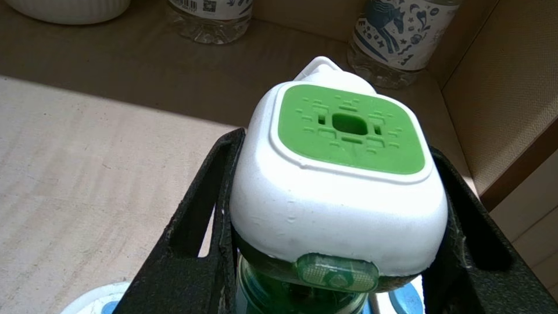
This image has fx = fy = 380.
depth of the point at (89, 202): 18.3 cm
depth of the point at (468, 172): 25.9 cm
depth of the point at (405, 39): 27.0 cm
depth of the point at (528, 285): 7.1 cm
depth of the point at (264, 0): 32.4 cm
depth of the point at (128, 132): 21.8 cm
